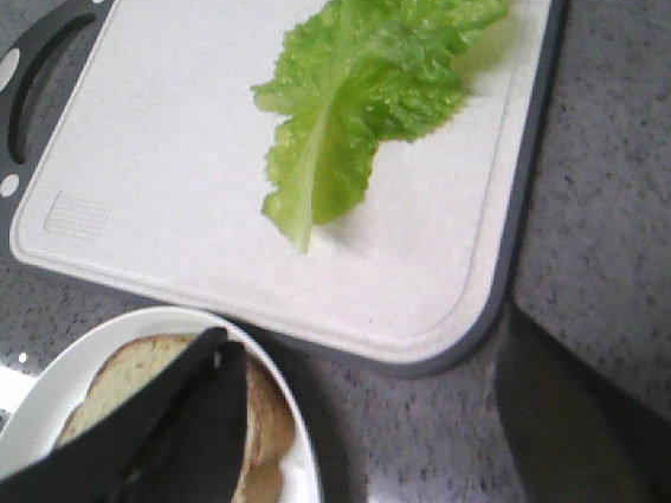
Which of the two, the plate seen at [32, 429] or the bread, is farther from the gripper's fingertips right now? -> plate
In the image, going from the green lettuce to the bread, is the direction up or down? -> down
Toward the green lettuce: must the plate seen at [32, 429] shift left or right in the frame? -> right
